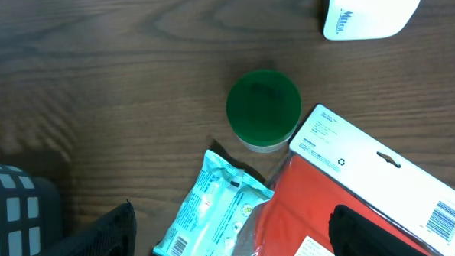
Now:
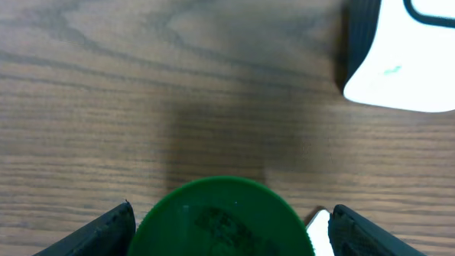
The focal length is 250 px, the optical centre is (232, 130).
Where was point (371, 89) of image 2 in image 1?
[339, 30]
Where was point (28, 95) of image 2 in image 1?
[146, 71]
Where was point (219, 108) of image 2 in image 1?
[251, 59]
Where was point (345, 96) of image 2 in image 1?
[327, 38]
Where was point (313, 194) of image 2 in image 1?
[313, 97]
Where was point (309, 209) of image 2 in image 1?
[311, 106]
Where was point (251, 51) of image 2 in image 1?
[265, 23]
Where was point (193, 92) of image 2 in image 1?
[235, 53]
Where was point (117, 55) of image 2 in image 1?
[188, 40]
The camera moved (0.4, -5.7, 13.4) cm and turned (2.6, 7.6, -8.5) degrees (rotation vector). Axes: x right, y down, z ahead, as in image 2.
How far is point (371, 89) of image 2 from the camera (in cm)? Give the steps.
In image 1: (339, 30)
Lens distortion: small
Corrected for the turn = (339, 30) rotated by (-2.6, -7.6, 8.5) degrees = (312, 61)
Disparity in x = 312 − 371 = -59 px
Pixels from centre = 312 − 232 = 80 px
Depth = (focal length × move right − pixels from centre × move ahead) / disparity = (250 × 0.4 − 80 × 13.4) / (-59) = (100 − 1072) / (-59) = -972 / (-59) = 16.5 cm
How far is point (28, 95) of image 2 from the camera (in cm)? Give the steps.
In image 1: (146, 71)
Lens distortion: small
Corrected for the turn = (146, 71) rotated by (-2.6, -7.6, 8.5) degrees = (118, 65)
Disparity in x = 118 − 28 = 90 px
Pixels from centre = 118 − 232 = -114 px
Depth = (focal length × move right − pixels from centre × move ahead) / disparity = (250 × 0.4 − (-114) × 13.4) / 90 = (100 − (-1527.6)) / 90 = 1627.6 / 90 = 18.1 cm
